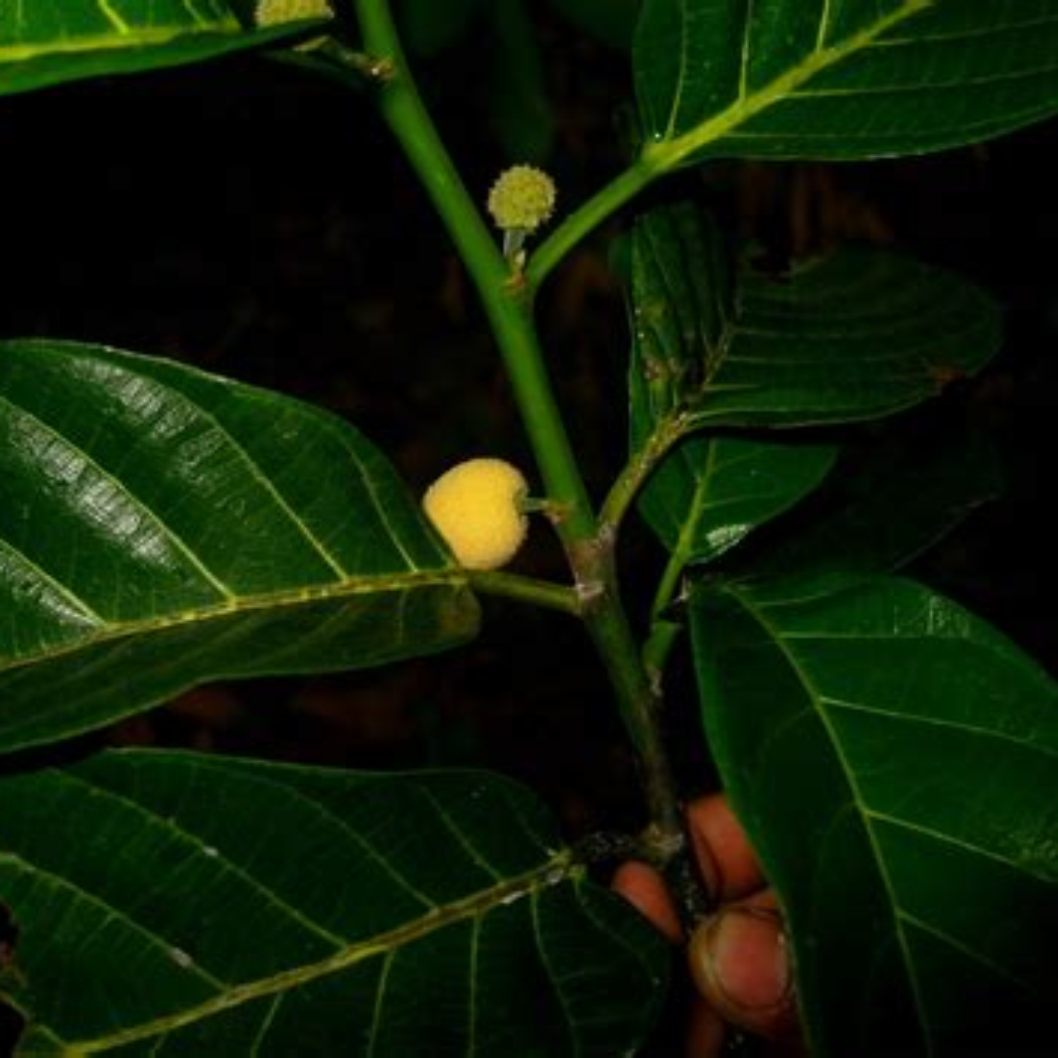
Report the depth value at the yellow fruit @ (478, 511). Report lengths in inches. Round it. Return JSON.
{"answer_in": 13}
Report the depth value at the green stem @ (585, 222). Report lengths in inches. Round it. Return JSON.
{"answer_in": 13}
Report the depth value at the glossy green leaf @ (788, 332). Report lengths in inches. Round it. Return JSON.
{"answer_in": 15}
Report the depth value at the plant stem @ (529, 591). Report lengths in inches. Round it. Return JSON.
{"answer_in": 13}
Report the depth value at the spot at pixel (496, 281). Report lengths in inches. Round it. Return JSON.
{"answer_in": 13}
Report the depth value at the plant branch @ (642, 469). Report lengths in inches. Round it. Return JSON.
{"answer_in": 13}
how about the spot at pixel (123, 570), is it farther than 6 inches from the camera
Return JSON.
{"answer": true}
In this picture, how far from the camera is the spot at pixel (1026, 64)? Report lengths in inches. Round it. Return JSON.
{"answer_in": 12}
